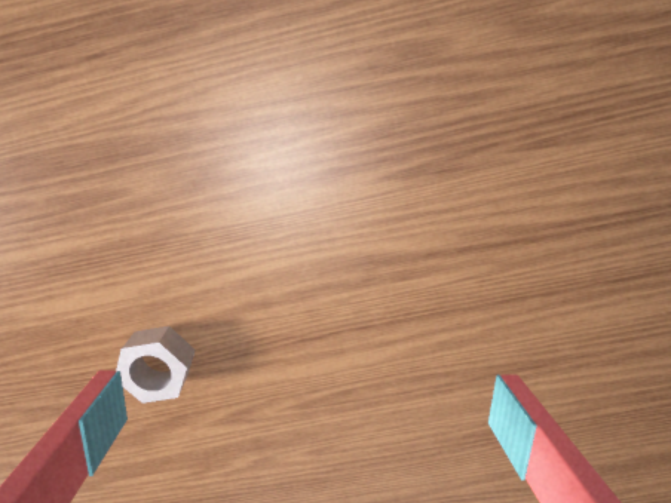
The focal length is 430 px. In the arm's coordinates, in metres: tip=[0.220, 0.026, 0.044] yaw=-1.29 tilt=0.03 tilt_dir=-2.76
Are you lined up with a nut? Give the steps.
Nut: at (149, 377)
Going straight down, the gripper lands at: (309, 281)
Offset right in the image ≈ -0.083 m
Offset up in the image ≈ -0.052 m
Image right, in the arm's axes = (cos(yaw), sin(yaw)) = (cos(-1.29), sin(-1.29)) = (0.277, -0.961)
Image up, in the arm's axes = (-sin(yaw), cos(yaw)) = (0.961, 0.277)
Move = offset right · image right + offset up · image up = -0.083 · (0.277, -0.961) + (-0.052) · (0.961, 0.277) = (-0.073, 0.065) m
Goal = tip + move = (0.220, 0.026) + (-0.073, 0.065) = (0.147, 0.091) m
Length of the move = √((-0.073)² + 0.065²) = 0.098 m
Lined up (within 0.02 m)? 0.098 ≥ 0.02, so no
